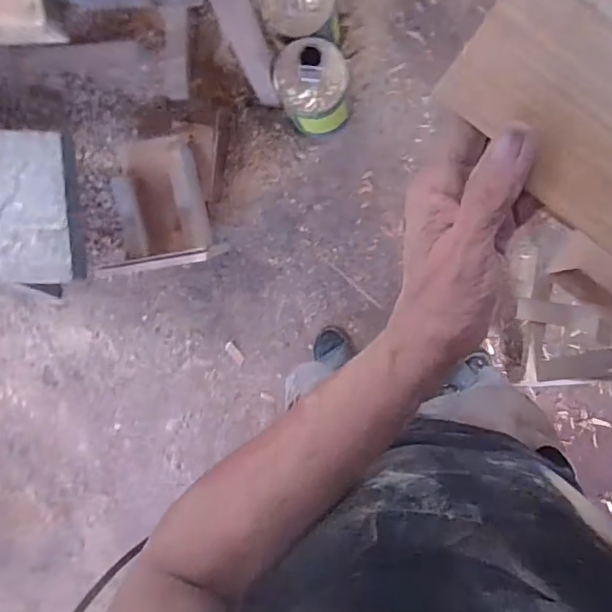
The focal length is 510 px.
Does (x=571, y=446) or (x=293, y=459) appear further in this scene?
(x=571, y=446)

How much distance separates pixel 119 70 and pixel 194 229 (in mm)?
410

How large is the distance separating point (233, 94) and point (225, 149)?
0.134m

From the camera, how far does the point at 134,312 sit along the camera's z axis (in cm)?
136.8

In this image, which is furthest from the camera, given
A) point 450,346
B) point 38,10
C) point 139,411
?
point 139,411

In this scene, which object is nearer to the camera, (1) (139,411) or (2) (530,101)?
(2) (530,101)

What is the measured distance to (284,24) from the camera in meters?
1.123

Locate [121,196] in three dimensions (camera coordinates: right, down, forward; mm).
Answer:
(-437, -265, 1281)

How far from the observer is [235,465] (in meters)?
0.331

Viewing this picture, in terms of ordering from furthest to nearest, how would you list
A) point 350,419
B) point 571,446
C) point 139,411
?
1. point 139,411
2. point 571,446
3. point 350,419

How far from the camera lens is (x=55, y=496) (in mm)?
1397

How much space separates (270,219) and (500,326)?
648 millimetres

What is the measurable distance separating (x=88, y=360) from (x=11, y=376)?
210 millimetres

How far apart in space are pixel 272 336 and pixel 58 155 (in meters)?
0.631

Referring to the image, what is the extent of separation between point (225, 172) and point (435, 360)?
1.109 meters

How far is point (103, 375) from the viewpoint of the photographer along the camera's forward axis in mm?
1388

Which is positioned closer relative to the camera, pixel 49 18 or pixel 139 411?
pixel 49 18

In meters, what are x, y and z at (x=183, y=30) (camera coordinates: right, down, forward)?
(-0.270, -0.624, 1.180)

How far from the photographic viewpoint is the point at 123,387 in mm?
1388

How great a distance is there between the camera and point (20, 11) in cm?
70.3

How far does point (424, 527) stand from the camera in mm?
291

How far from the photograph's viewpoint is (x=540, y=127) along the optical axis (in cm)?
23.1

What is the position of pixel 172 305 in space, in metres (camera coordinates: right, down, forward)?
(-0.336, -0.002, 1.356)
